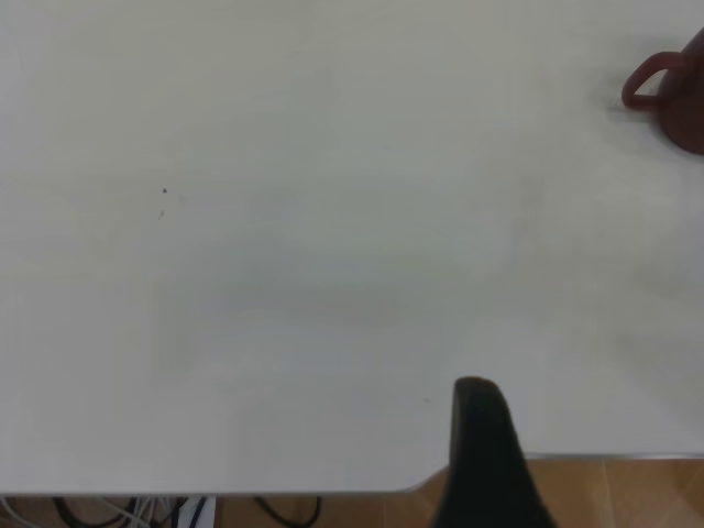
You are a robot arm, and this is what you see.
Camera distance of the surface at (669, 253), in inches?
Answer: 21.0
Give me the depth of the surface at (460, 462). In inches, please.
Answer: 3.8
Quick one: the surface at (386, 393) nearer the lens than the surface at (452, 122)?
Answer: yes
From the camera's point of view, is the surface at (550, 175) more than 47 inches away?
Answer: no
From the viewpoint of this shot, is the surface at (68, 152) under 10 inches away?
Answer: no
Length of the straight line joining the surface at (550, 175) and the surface at (669, 253), in inches?
Answer: 4.4
I'd like the distance from the camera to the surface at (118, 142). In inches, please.
Answer: 22.4
